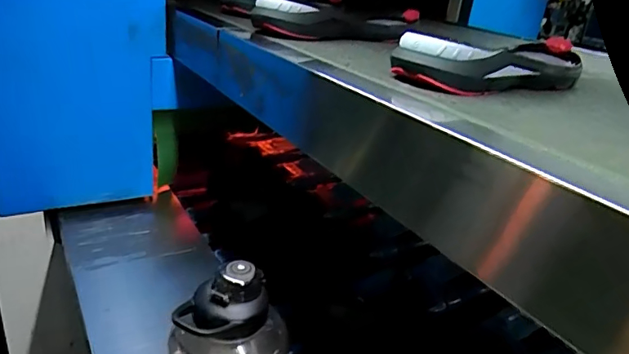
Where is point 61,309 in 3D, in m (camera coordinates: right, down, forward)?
(-0.539, 0.283, 1.032)

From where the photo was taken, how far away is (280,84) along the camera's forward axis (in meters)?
0.55

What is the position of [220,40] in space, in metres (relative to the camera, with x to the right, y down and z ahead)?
(-0.130, -0.190, 0.672)

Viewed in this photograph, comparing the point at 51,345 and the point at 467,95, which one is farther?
the point at 51,345

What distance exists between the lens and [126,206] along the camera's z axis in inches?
40.47

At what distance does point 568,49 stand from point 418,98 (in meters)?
0.33

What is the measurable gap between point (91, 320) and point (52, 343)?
0.46m

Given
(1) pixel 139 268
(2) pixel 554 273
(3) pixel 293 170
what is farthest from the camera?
(3) pixel 293 170

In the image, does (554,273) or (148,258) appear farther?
(554,273)

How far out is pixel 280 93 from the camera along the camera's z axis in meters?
0.56

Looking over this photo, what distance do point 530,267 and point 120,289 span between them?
907 mm

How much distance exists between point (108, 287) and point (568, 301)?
1.01 metres

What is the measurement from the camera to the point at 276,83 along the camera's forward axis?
1.818 ft

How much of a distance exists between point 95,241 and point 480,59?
0.75 m

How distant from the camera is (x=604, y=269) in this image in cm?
108.8

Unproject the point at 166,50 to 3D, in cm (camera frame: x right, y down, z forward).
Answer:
(-27.6, -23.7, 90.3)

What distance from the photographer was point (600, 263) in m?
1.09

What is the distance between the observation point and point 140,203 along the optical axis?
104.3 centimetres

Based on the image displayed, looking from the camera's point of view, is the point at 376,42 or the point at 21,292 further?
the point at 21,292

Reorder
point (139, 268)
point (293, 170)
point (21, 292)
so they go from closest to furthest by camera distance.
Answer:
point (139, 268)
point (21, 292)
point (293, 170)

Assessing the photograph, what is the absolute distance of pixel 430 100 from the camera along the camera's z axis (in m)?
0.45

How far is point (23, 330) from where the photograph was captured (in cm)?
103.9

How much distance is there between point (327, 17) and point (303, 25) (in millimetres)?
36
